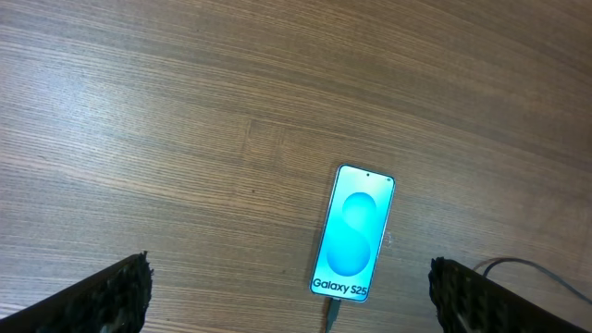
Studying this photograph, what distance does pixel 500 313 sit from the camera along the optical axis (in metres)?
0.068

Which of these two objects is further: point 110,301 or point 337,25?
point 337,25

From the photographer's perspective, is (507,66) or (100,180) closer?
(100,180)

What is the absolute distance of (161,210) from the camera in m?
0.301

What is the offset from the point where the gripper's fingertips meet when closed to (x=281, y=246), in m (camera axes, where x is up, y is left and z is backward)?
(-0.052, 0.015, -0.231)

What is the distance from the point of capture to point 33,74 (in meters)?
0.278

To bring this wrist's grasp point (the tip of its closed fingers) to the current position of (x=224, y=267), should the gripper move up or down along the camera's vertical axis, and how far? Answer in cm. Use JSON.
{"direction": "down", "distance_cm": 7.2}

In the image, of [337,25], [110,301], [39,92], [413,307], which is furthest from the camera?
[413,307]

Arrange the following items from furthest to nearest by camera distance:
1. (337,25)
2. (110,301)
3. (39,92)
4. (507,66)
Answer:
(507,66)
(337,25)
(39,92)
(110,301)

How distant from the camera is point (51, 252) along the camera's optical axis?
28.1cm

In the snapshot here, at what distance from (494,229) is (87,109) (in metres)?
0.486

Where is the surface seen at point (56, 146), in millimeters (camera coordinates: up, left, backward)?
(20, 228, -282)

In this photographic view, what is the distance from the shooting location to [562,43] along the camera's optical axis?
40.3 cm

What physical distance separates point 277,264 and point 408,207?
167 millimetres

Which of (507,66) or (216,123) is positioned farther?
(507,66)

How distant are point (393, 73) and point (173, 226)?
29.8cm

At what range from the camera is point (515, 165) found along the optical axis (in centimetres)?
38.8

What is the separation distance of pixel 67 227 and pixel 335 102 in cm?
29.9

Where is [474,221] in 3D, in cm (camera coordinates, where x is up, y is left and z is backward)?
(-6.8, -22.4, -37.6)

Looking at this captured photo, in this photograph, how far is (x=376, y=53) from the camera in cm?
34.8

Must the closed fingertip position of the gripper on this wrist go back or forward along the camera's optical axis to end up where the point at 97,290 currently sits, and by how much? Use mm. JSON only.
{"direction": "back", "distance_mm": 25}

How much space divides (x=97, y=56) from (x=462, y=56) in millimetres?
411

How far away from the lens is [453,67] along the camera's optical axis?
14.51 inches

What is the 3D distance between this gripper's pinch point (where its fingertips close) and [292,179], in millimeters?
234

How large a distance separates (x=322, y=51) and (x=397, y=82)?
0.097 metres

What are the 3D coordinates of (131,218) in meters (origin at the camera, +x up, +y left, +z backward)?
(-0.051, 0.163, -0.295)

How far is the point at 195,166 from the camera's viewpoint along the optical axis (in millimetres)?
308
